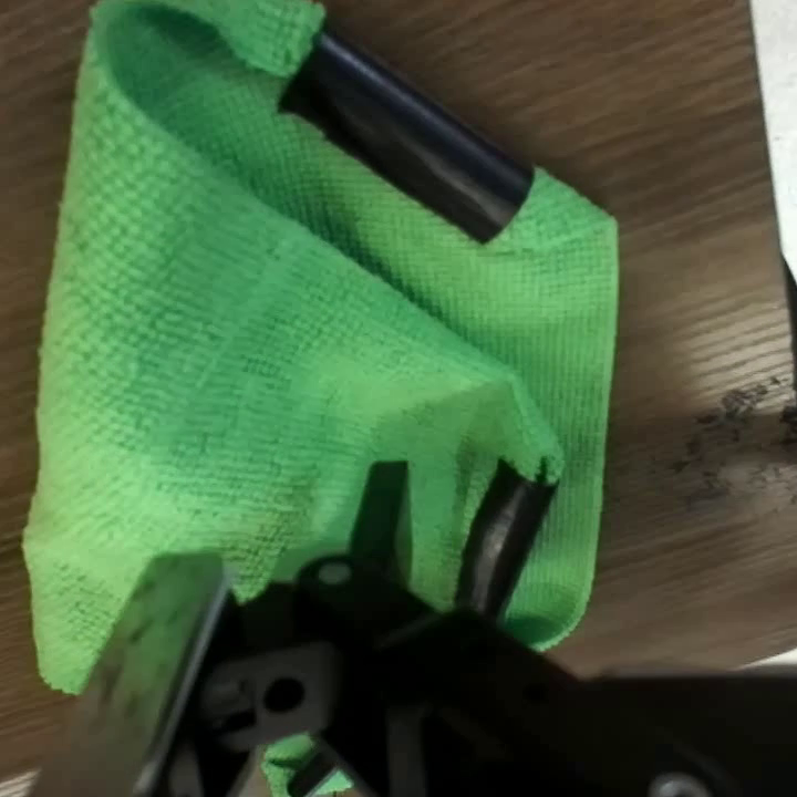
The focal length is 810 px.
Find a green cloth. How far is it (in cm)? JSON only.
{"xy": [297, 339], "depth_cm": 16.3}
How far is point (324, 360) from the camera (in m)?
0.170
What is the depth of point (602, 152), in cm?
16.7
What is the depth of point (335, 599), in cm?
10.7
